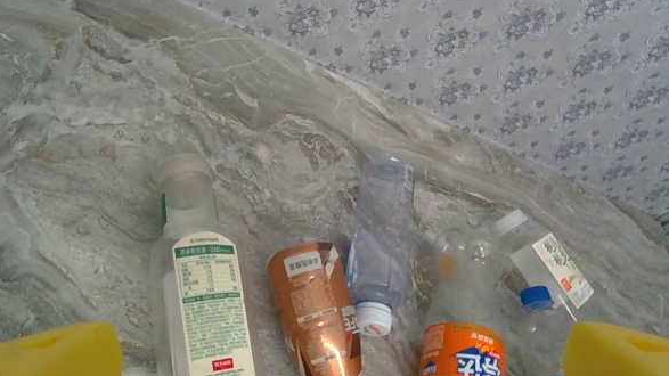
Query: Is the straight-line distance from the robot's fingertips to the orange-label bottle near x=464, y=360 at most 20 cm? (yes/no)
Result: no
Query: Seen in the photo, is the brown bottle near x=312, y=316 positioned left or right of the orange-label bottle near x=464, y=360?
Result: left
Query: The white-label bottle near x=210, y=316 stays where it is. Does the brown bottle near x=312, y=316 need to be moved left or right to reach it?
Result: left
